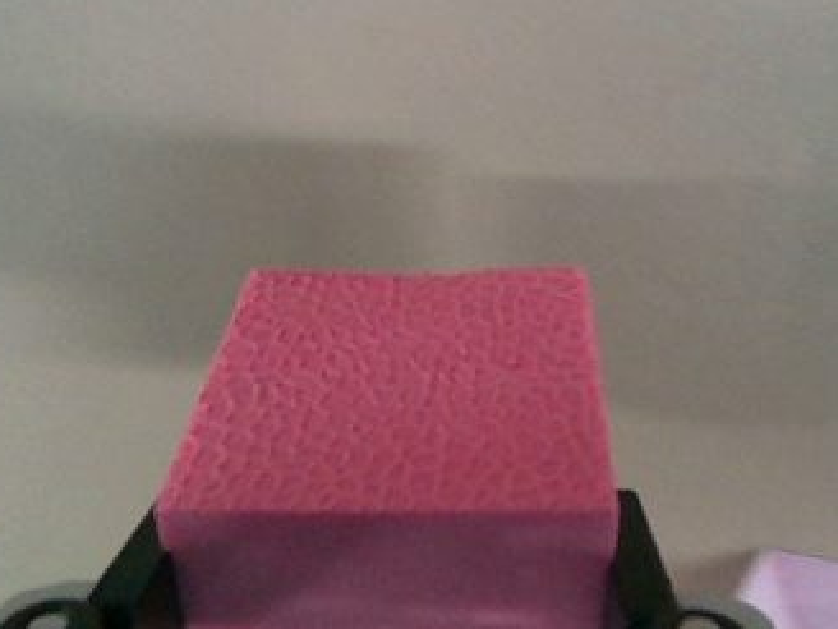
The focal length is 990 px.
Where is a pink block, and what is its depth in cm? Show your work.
Position in the image: (389, 510)
Endpoints: (162, 529), (614, 529)
Size in pixels = 614 − 162 = 452 px
Actual size ≈ 5.8 cm
Distance = focal length × actual size ÷ size in pixels = 990 × 5.8 ÷ 452 = 12.7 cm
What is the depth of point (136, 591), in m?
0.123
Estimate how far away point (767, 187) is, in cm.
24.3
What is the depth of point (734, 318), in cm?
26.1
